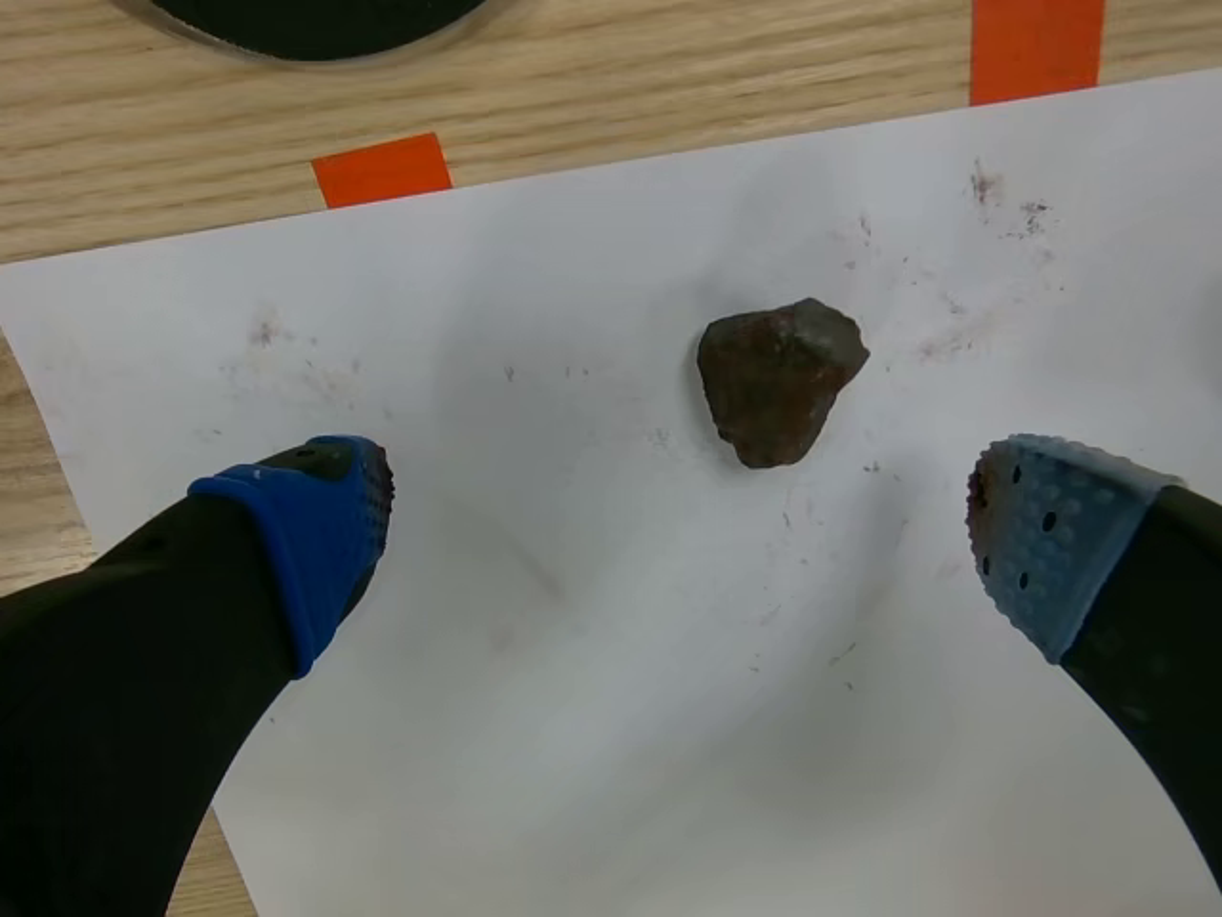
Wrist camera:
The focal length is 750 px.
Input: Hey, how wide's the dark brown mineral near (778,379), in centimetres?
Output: I'd put it at 2.6 centimetres.
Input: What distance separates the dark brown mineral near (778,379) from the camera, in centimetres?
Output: Roughly 11.5 centimetres from the viewpoint.
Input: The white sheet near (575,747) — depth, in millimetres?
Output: Maybe 160 millimetres.
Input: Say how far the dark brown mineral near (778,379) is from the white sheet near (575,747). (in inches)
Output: About 3.6 inches, straight-line.
